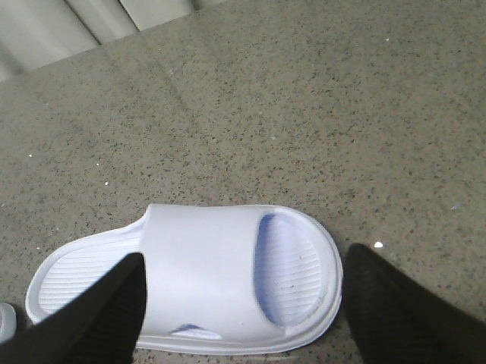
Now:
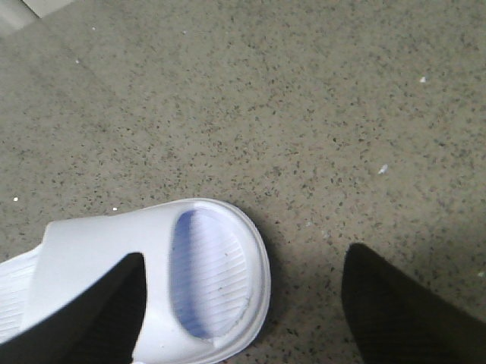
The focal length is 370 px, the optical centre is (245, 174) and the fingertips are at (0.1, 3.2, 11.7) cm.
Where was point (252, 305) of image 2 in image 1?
[325, 303]
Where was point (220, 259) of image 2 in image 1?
[294, 261]
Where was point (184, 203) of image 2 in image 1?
[266, 207]
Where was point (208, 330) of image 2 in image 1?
[280, 320]
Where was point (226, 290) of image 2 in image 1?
[298, 289]
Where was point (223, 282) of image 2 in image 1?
[296, 281]
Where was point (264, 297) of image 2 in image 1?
[336, 299]
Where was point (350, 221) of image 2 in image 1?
[419, 248]
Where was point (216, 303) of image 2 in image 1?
[288, 298]
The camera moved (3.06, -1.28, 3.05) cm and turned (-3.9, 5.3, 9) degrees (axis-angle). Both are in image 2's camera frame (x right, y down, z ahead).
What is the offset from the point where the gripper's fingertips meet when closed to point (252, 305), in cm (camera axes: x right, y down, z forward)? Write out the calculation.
Match in image 1: (325, 303)
Lens distortion: small
Without the rotation = (325, 303) rotated by (3.9, -5.3, -9) degrees = (305, 263)
Shift in x = 305 − 252 = 53 px
Pixels from centre = 305 − 245 = 60 px
Depth = (focal length × move right − pixels from centre × move ahead) / shift = (370 × 3.06 − 60 × 3.05) / 53 = (1132.2 − 183) / 53 = 949.2 / 53 = 17.9 cm
Right of the camera = (x − centre x) × depth / focal length = (252 − 245) × 17.9 / 370 = 0.3 cm
Down from the camera = (y − centre y) × depth / focal length = (305 − 174) × 17.9 / 370 = 6.3 cm
From the fingertips = (right, down, depth) − fingertips = (0.3, 6.3, 17.9) − (0.1, 3.2, 11.7) = (0.2, 3.1, 6.2) cm
Between the fingers? no
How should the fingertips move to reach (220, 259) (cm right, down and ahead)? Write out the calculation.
Match in image 1: (294, 261)
Lens distortion: small
Without the rotation = (294, 261) rotated by (3.9, -5.3, -9) degrees = (270, 228)
Shift in x = 270 − 220 = 50 px
Pixels from centre = 270 − 245 = 25 px
Depth = (focal length × move right − pixels from centre × move ahead) / shift = (370 × 3.06 − 25 × 3.05) / 50 = (1132.2 − 76.25) / 50 = 1055.95 / 50 = 21.1 cm
Right of the camera = (x − centre x) × depth / focal length = (220 − 245) × 21.1 / 370 = -1.4 cm
Down from the camera = (y − centre y) × depth / focal length = (259 − 174) × 21.1 / 370 = 4.8 cm
From the fingertips = (right, down, depth) − fingertips = (-1.4, 4.8, 21.1) − (0.1, 3.2, 11.7) = (-1.5, 1.6, 9.4) cm
Between the fingers? no
